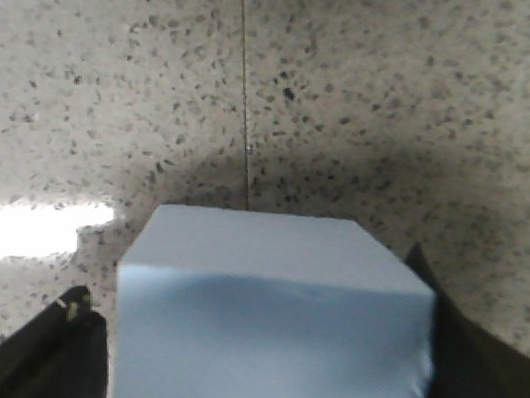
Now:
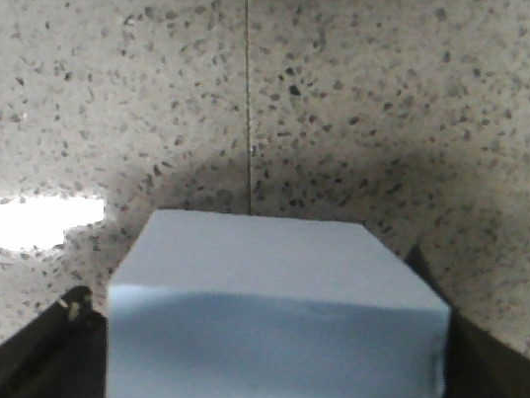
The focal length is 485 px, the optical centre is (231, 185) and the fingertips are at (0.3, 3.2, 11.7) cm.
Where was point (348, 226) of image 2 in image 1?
[341, 221]
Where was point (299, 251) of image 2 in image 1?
[292, 239]
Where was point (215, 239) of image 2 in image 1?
[214, 228]
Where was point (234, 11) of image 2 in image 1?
[231, 19]
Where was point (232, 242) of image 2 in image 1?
[230, 231]
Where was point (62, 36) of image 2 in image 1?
[73, 42]
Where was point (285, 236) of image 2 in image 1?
[280, 227]
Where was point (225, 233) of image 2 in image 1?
[223, 224]
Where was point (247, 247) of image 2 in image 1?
[243, 235]
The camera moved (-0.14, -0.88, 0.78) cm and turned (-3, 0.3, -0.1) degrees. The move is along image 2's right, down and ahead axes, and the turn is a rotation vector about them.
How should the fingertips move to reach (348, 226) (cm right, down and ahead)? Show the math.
Match in image 1: (341, 221)
Lens distortion: small
With the camera's turn undone = (341, 221) rotated by (3, -0.3, 0.1) degrees = (338, 196)
Disparity in y = 196 - 226 = -30 px
Pixels from centre = 196 - 185 = 11 px
Depth = (focal length * move down - pixels from centre * move ahead) / disparity = (485 * (-0.88) - 11 * 0.78) / (-30) = (-426.8 - 8.58) / (-30) = -435.38 / (-30) = 14.5 cm
Right of the camera = (x - centre x) * depth / focal length = (348 - 231) * 14.5 / 485 = 3.5 cm
Down from the camera = (y - centre y) * depth / focal length = (226 - 185) * 14.5 / 485 = 1.2 cm
Offset = (right, down, depth) - fingertips = (3.5, 1.2, 14.5) - (0.3, 3.2, 11.7) = (3.2, -2.0, 2.8) cm
Would the fingertips close on that exact spot? no
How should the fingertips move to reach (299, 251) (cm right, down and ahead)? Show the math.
Match in image 1: (292, 239)
Lens distortion: small
With the camera's turn undone = (292, 239) rotated by (3, -0.3, 0.1) degrees = (289, 213)
Disparity in y = 213 - 251 = -38 px
Pixels from centre = 213 - 185 = 28 px
Depth = (focal length * move down - pixels from centre * move ahead) / disparity = (485 * (-0.88) - 28 * 0.78) / (-38) = (-426.8 - 21.84) / (-38) = -448.64 / (-38) = 11.8 cm
Right of the camera = (x - centre x) * depth / focal length = (299 - 231) * 11.8 / 485 = 1.7 cm
Down from the camera = (y - centre y) * depth / focal length = (251 - 185) * 11.8 / 485 = 1.6 cm
Offset = (right, down, depth) - fingertips = (1.7, 1.6, 11.8) - (0.3, 3.2, 11.7) = (1.4, -1.6, 0.1) cm
Would the fingertips close on that exact spot? maybe
